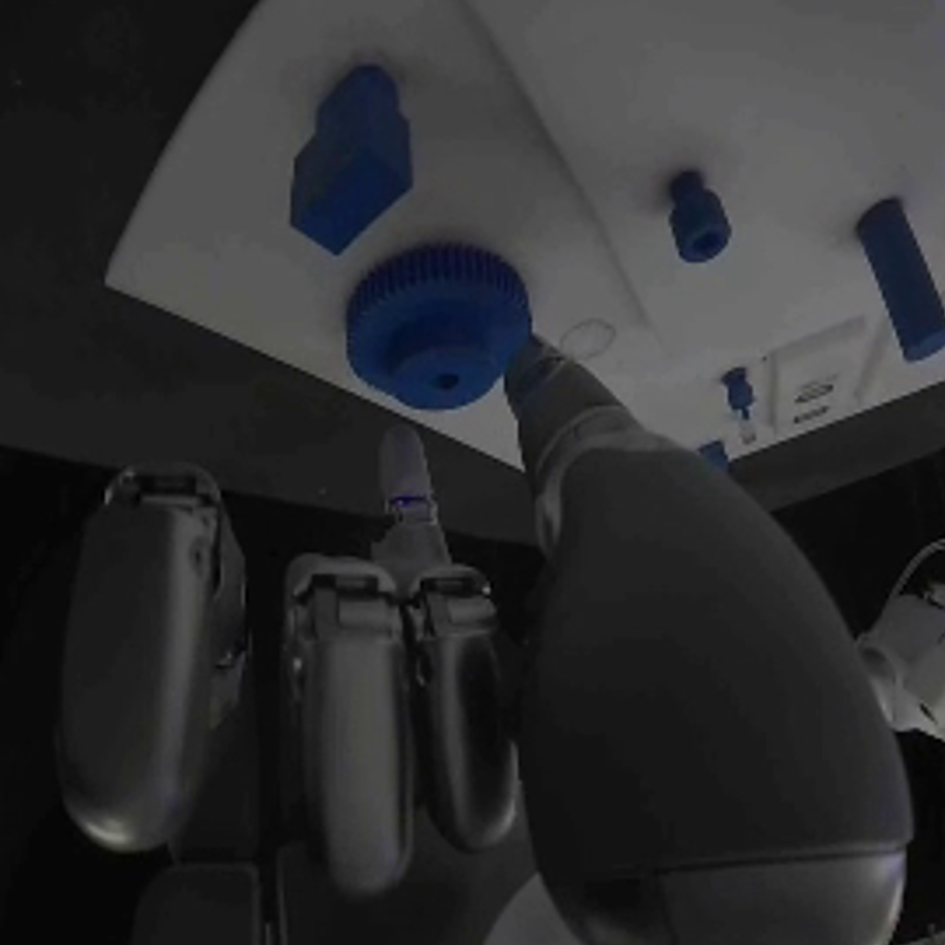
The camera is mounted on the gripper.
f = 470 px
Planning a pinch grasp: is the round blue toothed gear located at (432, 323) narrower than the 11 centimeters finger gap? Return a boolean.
True
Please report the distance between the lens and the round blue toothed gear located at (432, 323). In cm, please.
12.9 centimeters
